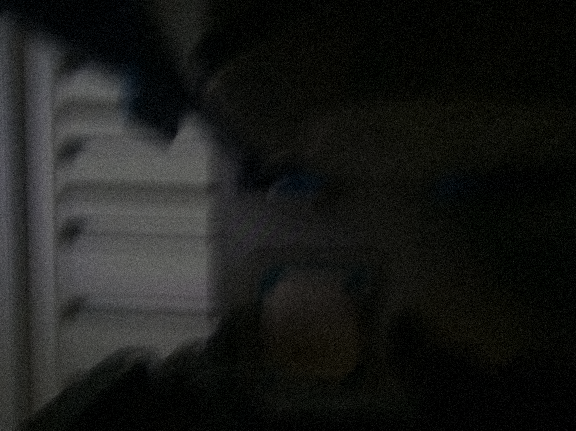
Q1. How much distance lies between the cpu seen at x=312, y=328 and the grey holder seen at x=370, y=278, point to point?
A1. about 33 millimeters

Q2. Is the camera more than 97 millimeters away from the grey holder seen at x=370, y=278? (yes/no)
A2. yes

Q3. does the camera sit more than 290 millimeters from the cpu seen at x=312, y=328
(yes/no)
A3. no

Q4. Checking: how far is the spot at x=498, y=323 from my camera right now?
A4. about 165 millimeters

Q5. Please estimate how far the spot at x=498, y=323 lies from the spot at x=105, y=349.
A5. about 193 millimeters

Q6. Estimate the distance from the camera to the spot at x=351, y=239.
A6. about 165 millimeters

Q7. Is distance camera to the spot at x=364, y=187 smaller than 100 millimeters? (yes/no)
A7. no

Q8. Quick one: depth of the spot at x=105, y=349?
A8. about 179 millimeters

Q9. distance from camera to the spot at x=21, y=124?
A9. about 173 millimeters

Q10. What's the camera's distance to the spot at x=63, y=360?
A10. about 180 millimeters

